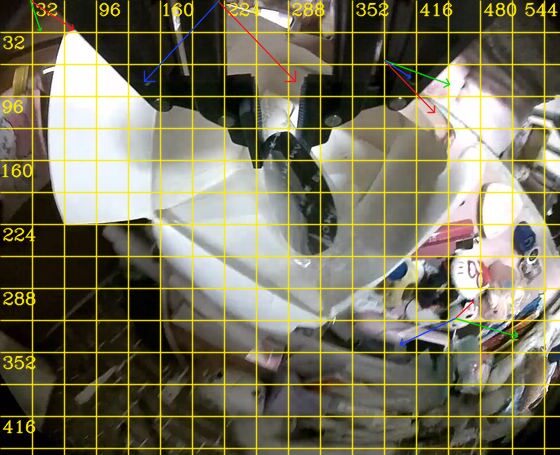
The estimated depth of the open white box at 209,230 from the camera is 156 mm.
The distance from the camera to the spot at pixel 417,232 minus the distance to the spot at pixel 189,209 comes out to -67 mm.
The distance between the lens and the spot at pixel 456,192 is 76 mm.
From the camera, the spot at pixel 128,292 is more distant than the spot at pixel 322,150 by 127 mm.
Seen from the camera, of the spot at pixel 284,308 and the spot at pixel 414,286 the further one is the spot at pixel 414,286.
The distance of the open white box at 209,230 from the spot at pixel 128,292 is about 351 mm.
